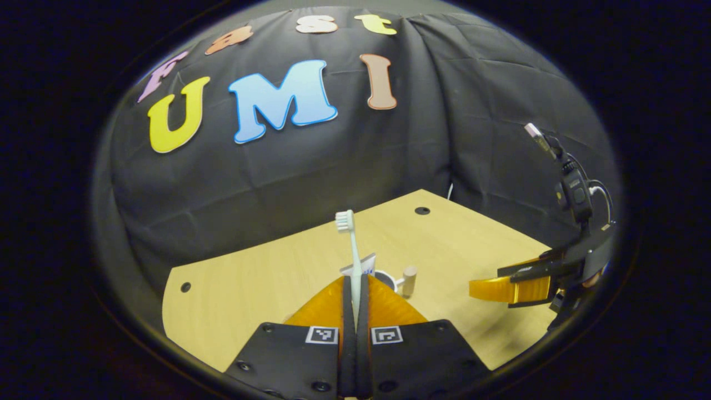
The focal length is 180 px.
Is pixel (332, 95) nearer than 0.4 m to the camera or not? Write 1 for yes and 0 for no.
0
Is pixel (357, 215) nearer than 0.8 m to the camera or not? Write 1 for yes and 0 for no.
1
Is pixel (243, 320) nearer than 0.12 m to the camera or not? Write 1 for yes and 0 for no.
0
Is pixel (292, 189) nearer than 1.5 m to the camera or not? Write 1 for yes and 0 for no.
1
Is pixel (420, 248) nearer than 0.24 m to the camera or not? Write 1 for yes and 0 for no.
0
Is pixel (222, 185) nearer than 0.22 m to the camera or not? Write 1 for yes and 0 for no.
0
